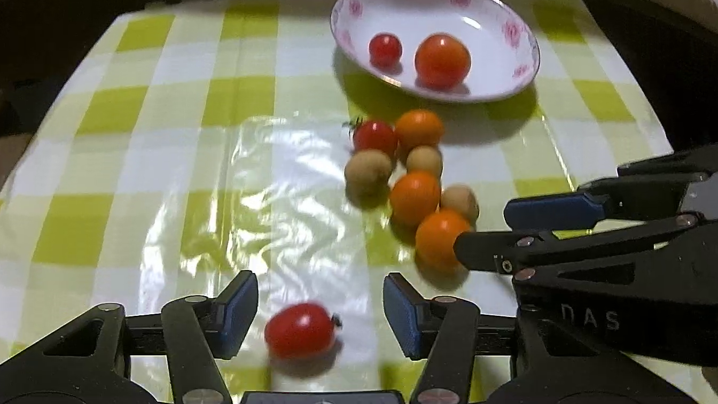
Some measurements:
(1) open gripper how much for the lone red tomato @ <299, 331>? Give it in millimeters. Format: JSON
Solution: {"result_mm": 37}
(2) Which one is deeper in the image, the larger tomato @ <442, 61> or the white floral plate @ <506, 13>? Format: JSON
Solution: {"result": "white floral plate"}
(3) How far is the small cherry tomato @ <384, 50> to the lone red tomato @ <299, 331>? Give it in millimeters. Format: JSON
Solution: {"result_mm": 214}
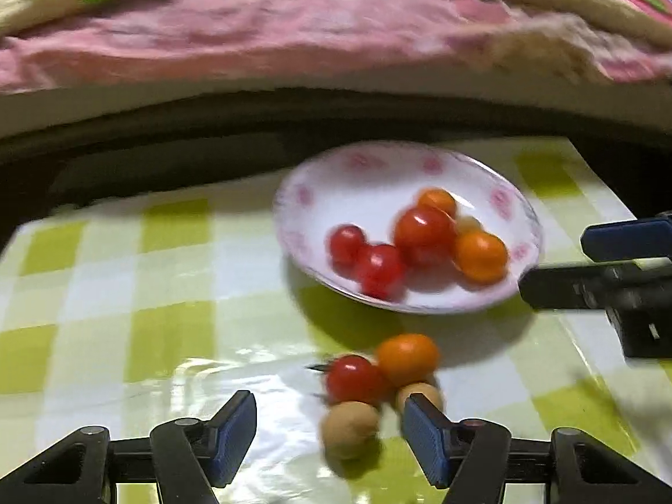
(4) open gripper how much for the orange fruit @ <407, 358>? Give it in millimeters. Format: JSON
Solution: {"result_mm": 32}
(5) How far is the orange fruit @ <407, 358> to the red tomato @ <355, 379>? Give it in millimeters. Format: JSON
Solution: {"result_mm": 28}
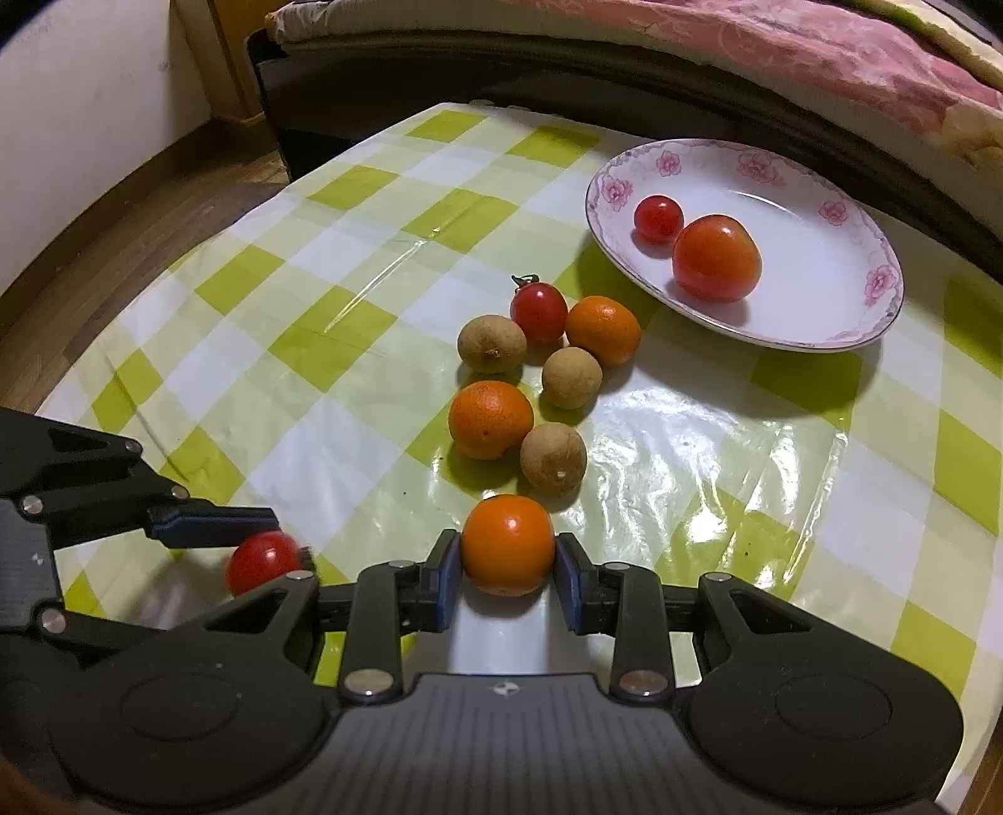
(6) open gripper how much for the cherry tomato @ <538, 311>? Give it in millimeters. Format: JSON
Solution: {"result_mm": 25}
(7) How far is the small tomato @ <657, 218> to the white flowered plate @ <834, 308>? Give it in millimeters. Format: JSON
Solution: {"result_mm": 104}
